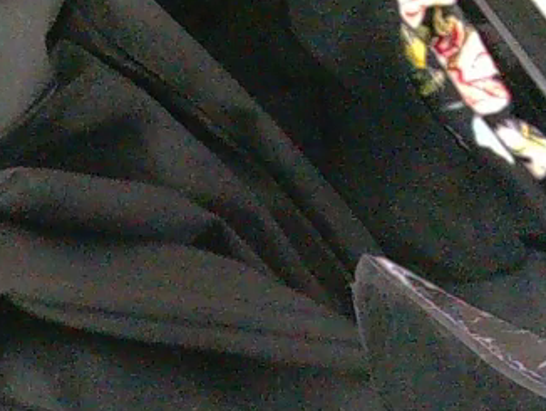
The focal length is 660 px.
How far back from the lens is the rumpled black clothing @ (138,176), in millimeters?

217mm

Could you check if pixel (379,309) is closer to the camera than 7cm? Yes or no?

No

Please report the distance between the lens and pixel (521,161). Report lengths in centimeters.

23.4cm

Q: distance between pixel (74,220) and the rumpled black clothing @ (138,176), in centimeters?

2.8cm

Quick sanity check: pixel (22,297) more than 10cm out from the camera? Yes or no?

Yes

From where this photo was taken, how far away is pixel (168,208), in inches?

8.2in

